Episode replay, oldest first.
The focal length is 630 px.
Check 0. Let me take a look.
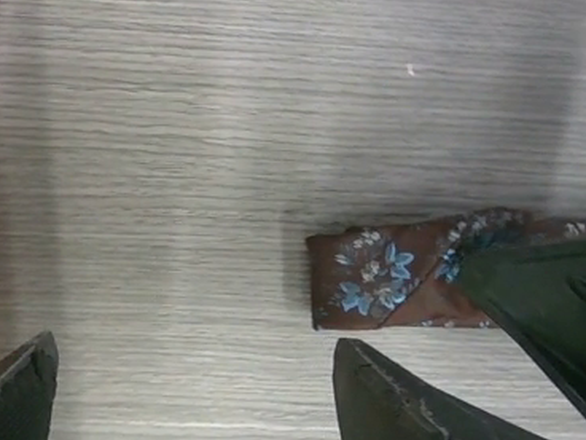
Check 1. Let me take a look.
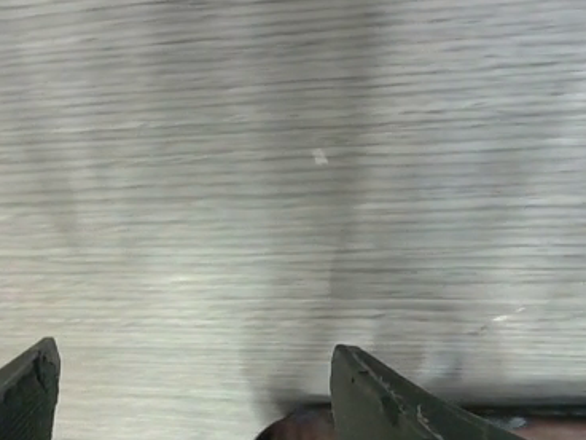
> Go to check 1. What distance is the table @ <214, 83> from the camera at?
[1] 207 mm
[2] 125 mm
2
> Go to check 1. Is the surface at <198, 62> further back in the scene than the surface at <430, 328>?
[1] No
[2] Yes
1
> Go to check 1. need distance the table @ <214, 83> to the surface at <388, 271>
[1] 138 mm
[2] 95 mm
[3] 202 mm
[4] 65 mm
4
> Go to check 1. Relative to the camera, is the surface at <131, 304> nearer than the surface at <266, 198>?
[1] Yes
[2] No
2
